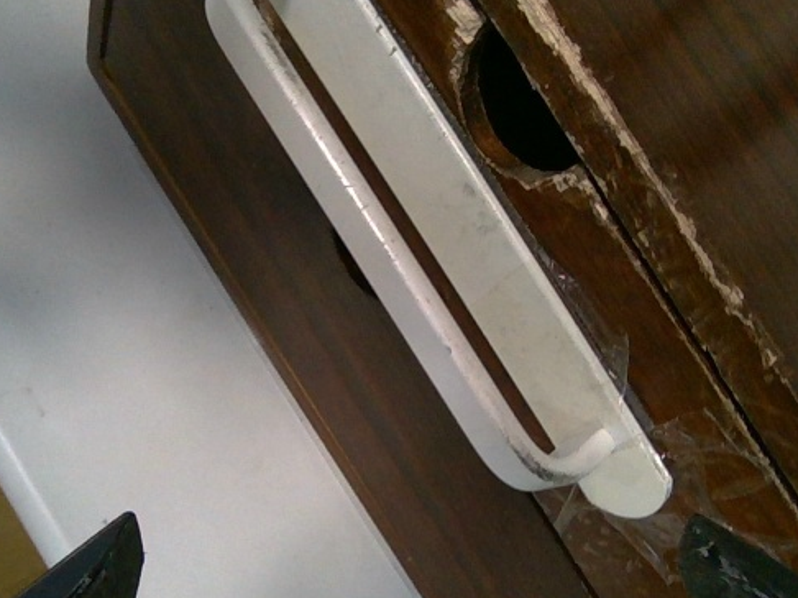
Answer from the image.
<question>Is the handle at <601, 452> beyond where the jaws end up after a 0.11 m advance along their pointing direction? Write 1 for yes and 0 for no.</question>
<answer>0</answer>
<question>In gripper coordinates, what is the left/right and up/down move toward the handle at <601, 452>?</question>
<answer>It's 6.0 cm to the right and 3.2 cm down.</answer>
